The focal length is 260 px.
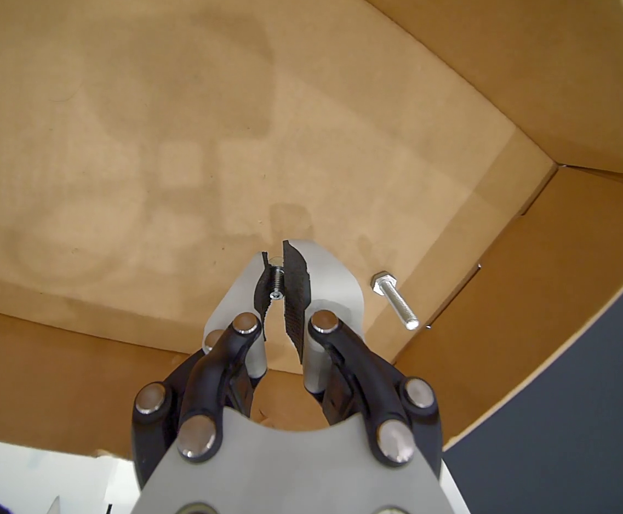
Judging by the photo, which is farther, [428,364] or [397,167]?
[428,364]

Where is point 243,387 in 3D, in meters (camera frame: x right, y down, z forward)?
(-0.022, 0.041, 0.080)

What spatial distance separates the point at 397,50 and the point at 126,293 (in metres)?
0.17

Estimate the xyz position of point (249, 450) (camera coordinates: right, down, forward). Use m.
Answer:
(-0.014, 0.042, 0.055)

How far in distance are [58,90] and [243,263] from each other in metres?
0.10

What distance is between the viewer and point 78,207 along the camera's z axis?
110 millimetres

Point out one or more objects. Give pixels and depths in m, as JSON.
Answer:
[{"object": "small screw", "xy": [276, 283], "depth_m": 0.124}, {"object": "longer bolt", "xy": [393, 299], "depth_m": 0.150}]

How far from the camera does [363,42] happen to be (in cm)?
10.2

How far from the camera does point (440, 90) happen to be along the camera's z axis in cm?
11.7

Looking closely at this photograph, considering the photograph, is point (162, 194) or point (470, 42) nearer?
point (470, 42)

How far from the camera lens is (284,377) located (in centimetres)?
18.6

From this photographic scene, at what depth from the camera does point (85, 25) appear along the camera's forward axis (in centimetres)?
8.1

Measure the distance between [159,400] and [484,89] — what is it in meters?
0.17

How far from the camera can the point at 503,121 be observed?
13.0 cm

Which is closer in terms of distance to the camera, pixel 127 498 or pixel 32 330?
pixel 32 330

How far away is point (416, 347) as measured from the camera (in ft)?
0.64

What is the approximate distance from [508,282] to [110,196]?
0.21 m

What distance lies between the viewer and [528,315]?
0.14 m
